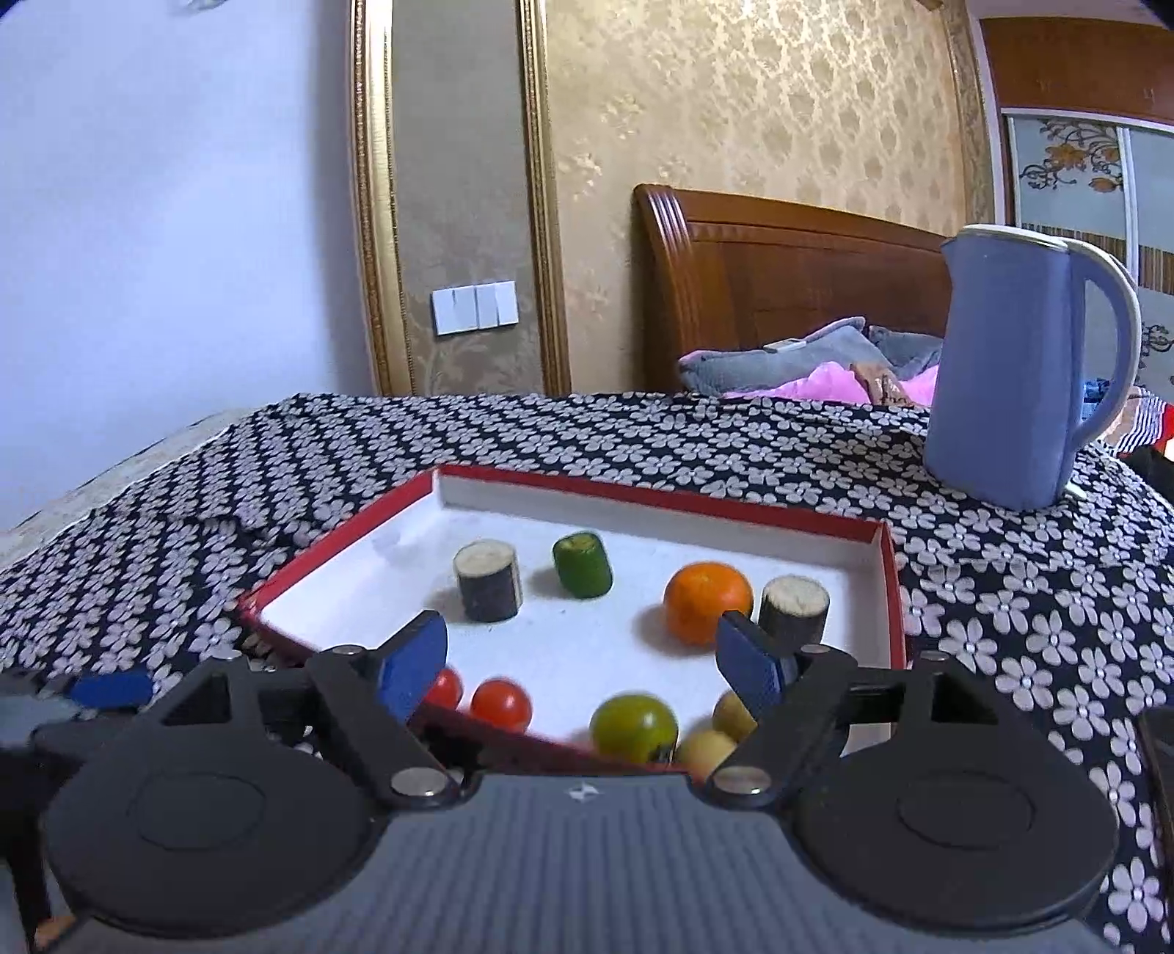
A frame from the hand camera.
1. Give an estimate of the distance between the dark cut cylinder located at <489, 582> and the red tray located at <661, 500>. Answer in inches.
4.9 inches.
2. Looking at this photo, what's the depth of the red tray located at <661, 500> in inches?
13.4 inches.
3. Can the hand, opened 2 inches, get around the dark cut cylinder located at <489, 582>? True or false?
True.
4. What is the distance between the camera and the green round fruit located at <635, 727> in inches?
7.3 inches.
5. What's the range from the camera to the flowered cloth located at <331, 470> in inches?
20.4 inches.
6. Let me know the depth of the blue jug located at <1028, 368>. Answer in inches.
12.6 inches.
